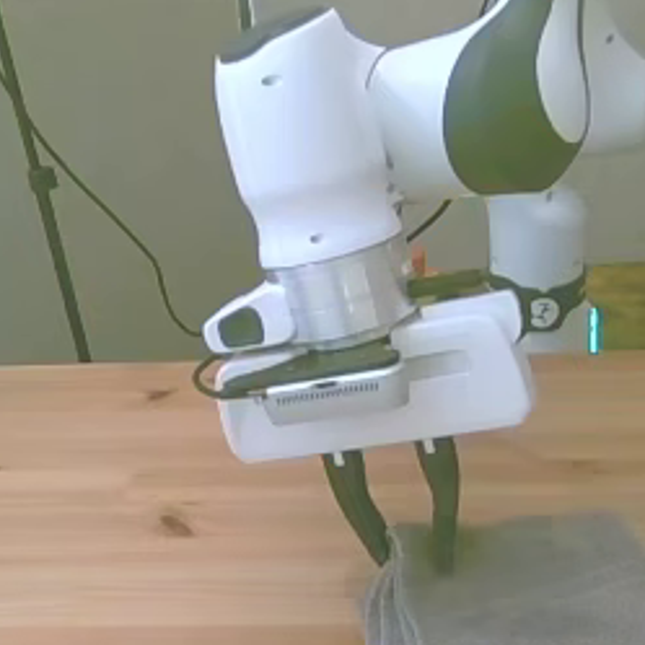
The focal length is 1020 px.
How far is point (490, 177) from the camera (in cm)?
58.2
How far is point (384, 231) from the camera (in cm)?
58.3
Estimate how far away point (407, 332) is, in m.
0.604
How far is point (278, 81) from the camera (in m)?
0.540
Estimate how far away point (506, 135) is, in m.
0.560
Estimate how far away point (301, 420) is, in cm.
64.6
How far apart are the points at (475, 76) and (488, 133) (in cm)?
3.1
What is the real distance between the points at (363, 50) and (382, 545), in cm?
31.4
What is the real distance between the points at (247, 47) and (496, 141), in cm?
14.3
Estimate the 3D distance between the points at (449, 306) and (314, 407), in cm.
10.8
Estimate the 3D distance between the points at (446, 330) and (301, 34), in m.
0.180
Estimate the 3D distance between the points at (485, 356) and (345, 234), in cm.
10.8
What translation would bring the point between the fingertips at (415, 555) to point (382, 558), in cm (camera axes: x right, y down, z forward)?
-2.3, 0.1, -0.3
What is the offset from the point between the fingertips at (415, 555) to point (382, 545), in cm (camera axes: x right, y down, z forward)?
-2.3, -0.7, 0.1
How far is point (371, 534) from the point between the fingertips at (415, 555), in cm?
3.5
